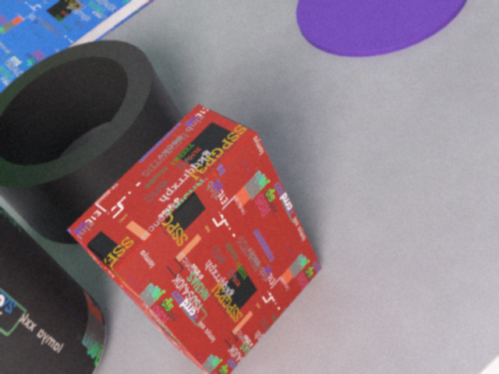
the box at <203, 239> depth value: 228 mm
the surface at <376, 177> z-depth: 310 mm
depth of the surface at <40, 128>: 383 mm
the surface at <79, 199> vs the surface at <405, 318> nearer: The surface at <405, 318>
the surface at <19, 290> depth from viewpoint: 249 mm
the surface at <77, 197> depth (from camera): 320 mm
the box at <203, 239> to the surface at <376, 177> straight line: 112 mm
